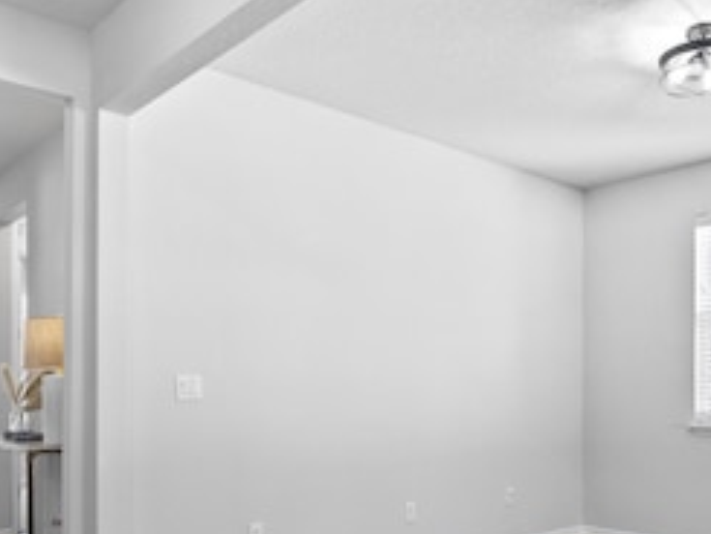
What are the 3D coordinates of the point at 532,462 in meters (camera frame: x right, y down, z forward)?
(1.28, 1.42, 5.38)

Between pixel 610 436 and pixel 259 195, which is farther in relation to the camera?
pixel 610 436

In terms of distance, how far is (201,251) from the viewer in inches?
158

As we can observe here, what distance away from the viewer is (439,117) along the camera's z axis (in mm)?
4695

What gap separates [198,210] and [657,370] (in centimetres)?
333

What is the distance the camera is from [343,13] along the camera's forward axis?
353cm

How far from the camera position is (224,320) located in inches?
159

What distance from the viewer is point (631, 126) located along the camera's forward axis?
4673mm

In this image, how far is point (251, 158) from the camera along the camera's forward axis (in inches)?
168

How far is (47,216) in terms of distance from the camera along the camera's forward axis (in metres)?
5.28

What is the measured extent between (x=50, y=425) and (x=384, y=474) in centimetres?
220

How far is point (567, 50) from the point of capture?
375 centimetres

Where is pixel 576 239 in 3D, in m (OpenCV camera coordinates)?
(1.71, -0.18, 5.95)

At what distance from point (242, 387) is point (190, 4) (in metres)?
1.85

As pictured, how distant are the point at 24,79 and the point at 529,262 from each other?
3366 millimetres

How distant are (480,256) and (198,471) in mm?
2405

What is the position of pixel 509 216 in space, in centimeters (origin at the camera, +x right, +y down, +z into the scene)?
(110, -32, 551)

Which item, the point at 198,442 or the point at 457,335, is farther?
the point at 457,335

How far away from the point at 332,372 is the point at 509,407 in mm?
1534

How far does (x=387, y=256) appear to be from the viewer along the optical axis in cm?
477
